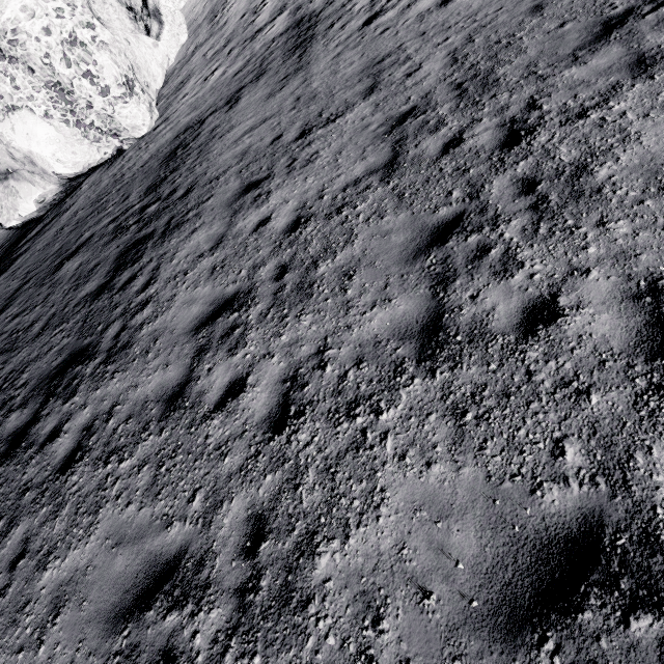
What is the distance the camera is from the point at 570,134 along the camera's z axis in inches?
200

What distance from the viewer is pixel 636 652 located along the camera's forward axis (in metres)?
2.18

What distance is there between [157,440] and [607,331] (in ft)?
19.4

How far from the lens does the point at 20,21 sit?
13414mm

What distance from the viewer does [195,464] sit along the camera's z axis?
4.48 metres

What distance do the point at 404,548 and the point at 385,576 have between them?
11.1 inches

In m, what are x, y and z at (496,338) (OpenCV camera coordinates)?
(1.86, 0.08, 3.75)

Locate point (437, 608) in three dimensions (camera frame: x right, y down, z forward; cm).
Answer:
(85, 224, 269)

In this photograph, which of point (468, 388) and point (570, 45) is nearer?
point (468, 388)

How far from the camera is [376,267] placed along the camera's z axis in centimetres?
517

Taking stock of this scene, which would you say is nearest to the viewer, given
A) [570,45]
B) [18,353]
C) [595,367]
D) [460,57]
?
[595,367]

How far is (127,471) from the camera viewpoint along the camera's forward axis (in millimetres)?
4930

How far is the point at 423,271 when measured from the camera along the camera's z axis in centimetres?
473

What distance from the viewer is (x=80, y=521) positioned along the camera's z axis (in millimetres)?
4766

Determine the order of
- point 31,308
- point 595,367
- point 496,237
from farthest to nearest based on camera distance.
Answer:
point 31,308 > point 496,237 > point 595,367

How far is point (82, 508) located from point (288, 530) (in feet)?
11.6

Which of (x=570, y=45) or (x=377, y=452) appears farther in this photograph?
(x=570, y=45)

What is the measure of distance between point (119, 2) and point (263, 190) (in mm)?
35876

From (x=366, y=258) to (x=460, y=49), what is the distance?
276 inches

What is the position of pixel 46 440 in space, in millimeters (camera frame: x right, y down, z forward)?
(-5371, 2037, 6238)

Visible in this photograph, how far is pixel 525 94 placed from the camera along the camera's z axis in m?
6.11

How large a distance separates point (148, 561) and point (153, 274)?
6.44 meters

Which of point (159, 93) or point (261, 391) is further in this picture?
point (159, 93)
